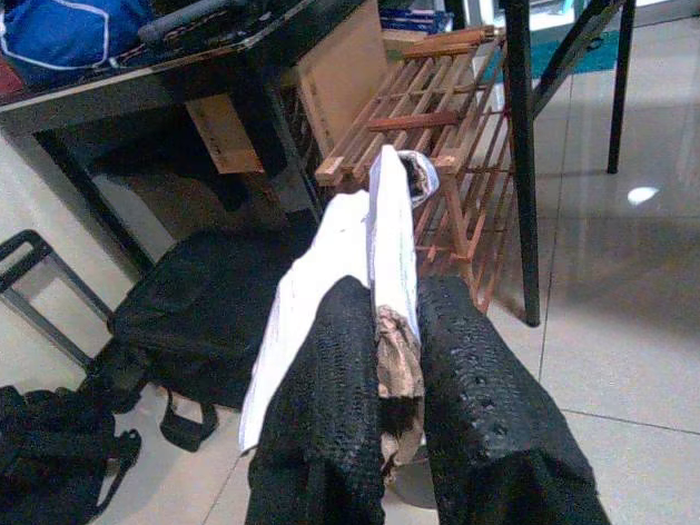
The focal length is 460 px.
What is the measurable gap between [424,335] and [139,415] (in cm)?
121.8

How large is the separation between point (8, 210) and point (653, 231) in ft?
4.922

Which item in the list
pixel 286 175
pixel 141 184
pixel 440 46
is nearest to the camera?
pixel 286 175

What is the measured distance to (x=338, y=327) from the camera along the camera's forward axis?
0.073 meters

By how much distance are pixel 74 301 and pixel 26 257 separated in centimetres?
17.8

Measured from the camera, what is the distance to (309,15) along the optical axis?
78.6 cm

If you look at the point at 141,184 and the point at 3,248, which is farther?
the point at 141,184

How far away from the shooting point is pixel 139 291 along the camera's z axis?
1.096 metres

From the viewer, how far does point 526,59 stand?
0.623 metres

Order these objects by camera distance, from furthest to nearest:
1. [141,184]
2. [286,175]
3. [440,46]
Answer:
[141,184], [440,46], [286,175]

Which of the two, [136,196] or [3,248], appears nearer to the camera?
[3,248]

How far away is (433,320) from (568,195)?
1.297 m

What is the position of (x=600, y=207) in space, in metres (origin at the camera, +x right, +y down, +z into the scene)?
(0.642, -0.142, 1.152)

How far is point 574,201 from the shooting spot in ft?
3.914

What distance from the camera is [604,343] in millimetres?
897

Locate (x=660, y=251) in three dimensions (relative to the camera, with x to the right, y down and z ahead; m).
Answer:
(0.695, -0.024, 1.002)

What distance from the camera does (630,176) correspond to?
119.4 cm

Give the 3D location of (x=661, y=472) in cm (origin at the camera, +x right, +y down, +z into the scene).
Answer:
(49.7, 33.5, 71.7)

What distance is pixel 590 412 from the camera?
0.815m

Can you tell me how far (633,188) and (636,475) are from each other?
0.744 m

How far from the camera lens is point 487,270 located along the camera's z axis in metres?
1.069

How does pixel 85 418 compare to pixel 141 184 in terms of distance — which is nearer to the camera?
pixel 85 418

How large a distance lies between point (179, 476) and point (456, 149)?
33.62 inches
